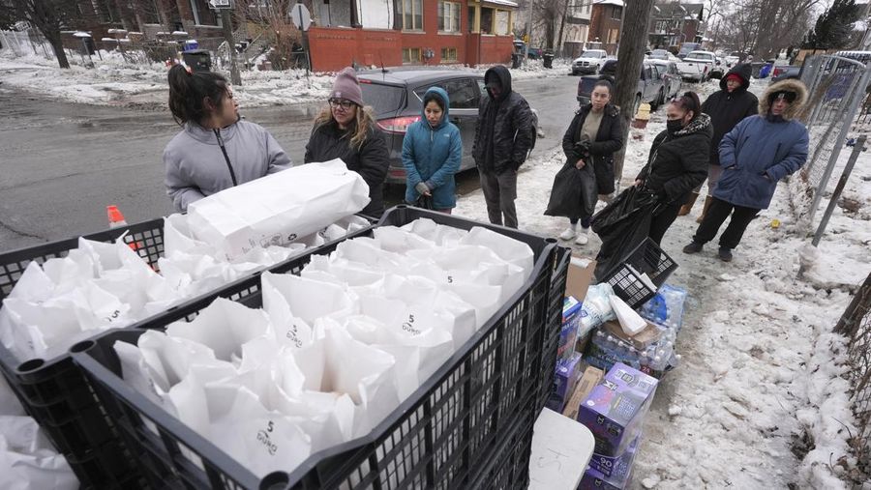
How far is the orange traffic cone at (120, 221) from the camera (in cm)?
256.1
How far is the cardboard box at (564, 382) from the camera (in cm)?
234.6
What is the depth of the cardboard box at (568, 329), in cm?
243.0
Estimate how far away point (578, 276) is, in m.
3.021
